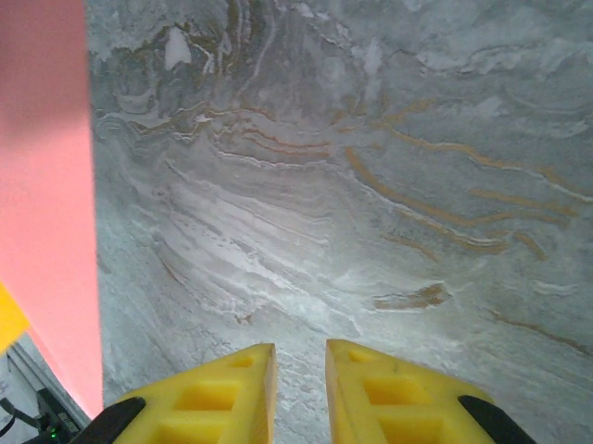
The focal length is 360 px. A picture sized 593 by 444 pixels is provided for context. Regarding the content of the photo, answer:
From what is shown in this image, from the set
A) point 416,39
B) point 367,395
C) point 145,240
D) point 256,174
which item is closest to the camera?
point 367,395

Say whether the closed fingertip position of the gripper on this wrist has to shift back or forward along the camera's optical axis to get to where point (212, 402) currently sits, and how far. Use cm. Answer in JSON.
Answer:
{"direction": "back", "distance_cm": 2.1}

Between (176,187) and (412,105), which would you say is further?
(176,187)

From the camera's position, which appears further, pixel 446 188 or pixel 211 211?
pixel 211 211

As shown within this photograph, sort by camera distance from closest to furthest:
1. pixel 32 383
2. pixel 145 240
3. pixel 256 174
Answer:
pixel 256 174, pixel 145 240, pixel 32 383

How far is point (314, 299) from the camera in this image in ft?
0.435

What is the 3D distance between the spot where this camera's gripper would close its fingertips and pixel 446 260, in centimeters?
4.7

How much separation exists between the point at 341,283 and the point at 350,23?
0.269 feet

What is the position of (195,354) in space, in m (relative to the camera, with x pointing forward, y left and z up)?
(0.195, 0.055, -0.072)

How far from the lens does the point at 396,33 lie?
0.099 meters

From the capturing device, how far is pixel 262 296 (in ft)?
0.496

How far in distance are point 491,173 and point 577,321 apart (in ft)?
0.127

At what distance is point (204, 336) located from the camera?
0.185 meters

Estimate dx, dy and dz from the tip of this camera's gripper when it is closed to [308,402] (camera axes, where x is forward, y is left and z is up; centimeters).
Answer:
(4.9, -0.3, -3.6)

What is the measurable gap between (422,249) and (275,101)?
73 millimetres

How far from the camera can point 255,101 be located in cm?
13.8

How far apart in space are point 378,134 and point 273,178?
4.6 cm

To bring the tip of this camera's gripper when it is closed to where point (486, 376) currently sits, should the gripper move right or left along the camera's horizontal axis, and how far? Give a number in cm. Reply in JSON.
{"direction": "right", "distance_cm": 5.0}

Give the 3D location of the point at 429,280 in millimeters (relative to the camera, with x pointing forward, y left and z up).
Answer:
(103, -38, -17)

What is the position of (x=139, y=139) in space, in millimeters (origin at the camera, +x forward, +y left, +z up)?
(201, 89, 47)

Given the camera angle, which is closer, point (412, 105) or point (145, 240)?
point (412, 105)

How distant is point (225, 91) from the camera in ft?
0.488

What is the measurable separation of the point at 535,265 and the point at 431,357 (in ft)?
0.131

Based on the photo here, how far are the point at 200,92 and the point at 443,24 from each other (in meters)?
0.105

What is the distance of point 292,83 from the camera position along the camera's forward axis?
12.5 centimetres

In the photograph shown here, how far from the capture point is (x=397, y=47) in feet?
0.327

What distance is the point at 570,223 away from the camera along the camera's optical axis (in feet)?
0.261
